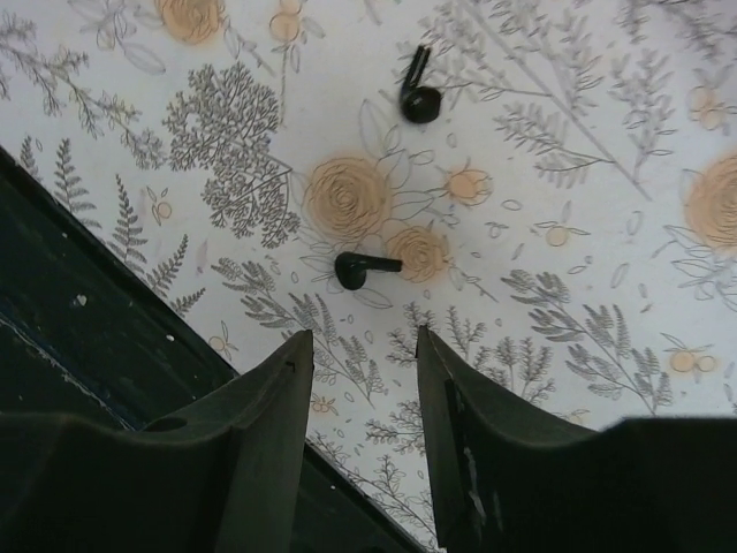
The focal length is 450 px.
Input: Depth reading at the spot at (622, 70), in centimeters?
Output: 18.4
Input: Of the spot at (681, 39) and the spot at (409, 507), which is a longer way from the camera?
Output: spot at (409, 507)
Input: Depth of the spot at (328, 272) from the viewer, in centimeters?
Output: 22.2
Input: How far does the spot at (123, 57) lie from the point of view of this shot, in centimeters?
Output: 20.3
